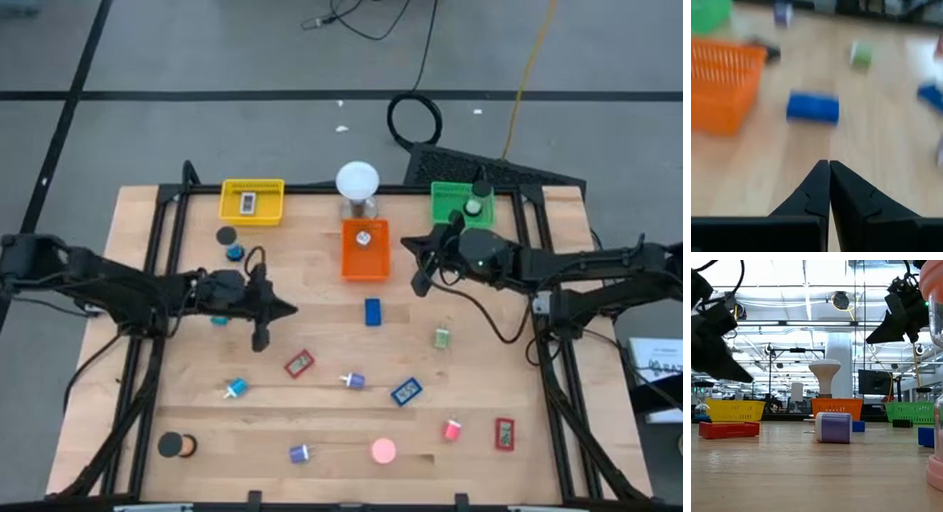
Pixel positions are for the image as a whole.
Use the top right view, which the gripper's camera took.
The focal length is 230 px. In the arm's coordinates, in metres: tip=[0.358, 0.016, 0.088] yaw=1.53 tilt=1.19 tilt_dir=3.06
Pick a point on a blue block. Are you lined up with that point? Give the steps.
Blue block: pixel (812, 108)
Where the gripper would land if it went straight down: (808, 246)
Gap right in the picture ≈ 0.002 m
Gap up in the picture ≈ 0.146 m
Picture right, in the arm's axes = (cos(yaw), sin(yaw)) = (cos(1.53), sin(1.53)) = (0.041, 0.999)
Picture up, in the arm's axes = (-sin(yaw), cos(yaw)) = (-0.999, 0.041)
Move = gap right × picture right + gap up × picture up = 0.002 × (0.041, 0.999) + 0.146 × (-0.999, 0.041) = (-0.146, 0.008) m
Target = tip + move = (0.358, 0.016) + (-0.146, 0.008) = (0.212, 0.024) m
Distance to move = √((-0.146)² + 0.008²) = 0.146 m
Lined up (within 0.02 m)? 0.146 ≥ 0.02, so no
